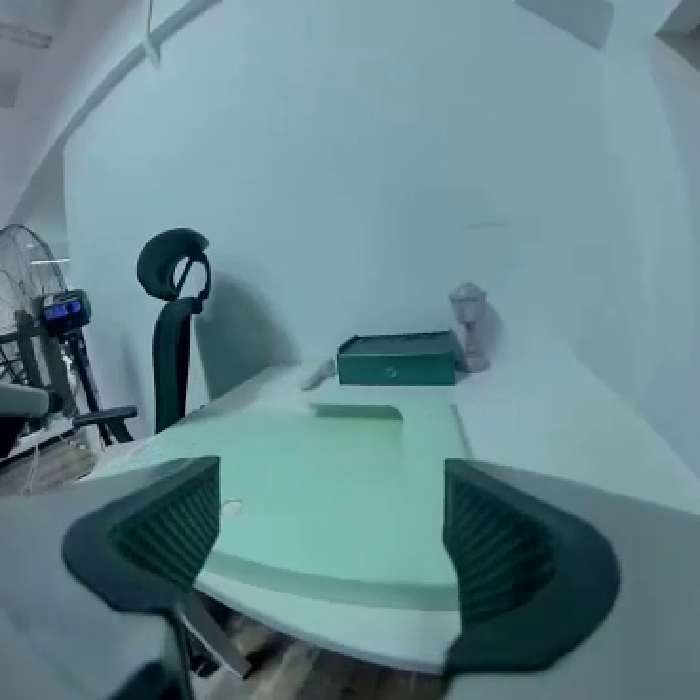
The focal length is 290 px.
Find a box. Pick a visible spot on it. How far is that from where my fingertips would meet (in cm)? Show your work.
Where the fingertips would meet: at (311, 447), depth ≈ 10.7 cm
Box: at (390, 358), depth ≈ 56.1 cm
Forward = object depth − fingertip depth = 56.1 − 10.7 = 45.4 cm
Right of the fingertips ≈ 13.1 cm
Down from the fingertips ≈ 3.8 cm
Straight-line distance = √(forward² + right² + down²) = √(45.4² + 13.1² + 3.8²) = 47.4 cm
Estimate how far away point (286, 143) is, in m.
0.711
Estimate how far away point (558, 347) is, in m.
0.536
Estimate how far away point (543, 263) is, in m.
0.526
